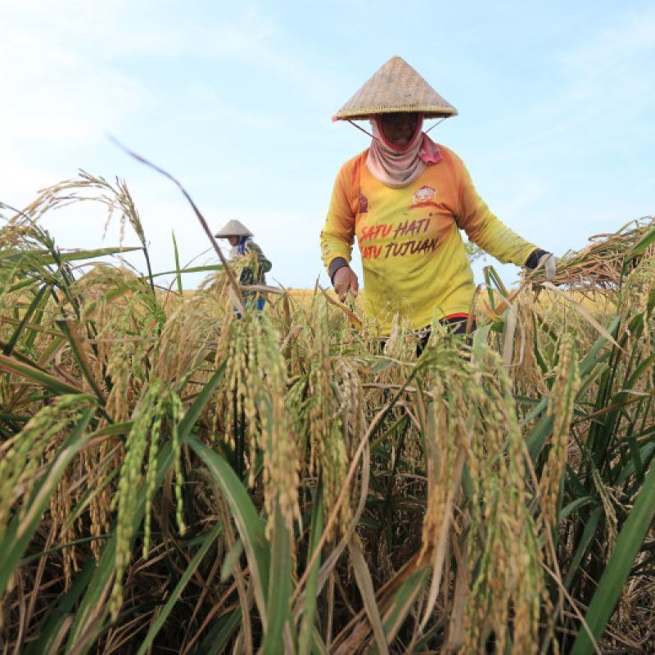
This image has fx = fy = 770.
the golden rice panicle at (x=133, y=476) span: 0.25 m
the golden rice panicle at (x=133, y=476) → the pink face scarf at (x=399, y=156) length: 1.58 m
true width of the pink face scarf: 0.21 m
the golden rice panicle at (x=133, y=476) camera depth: 0.78 m
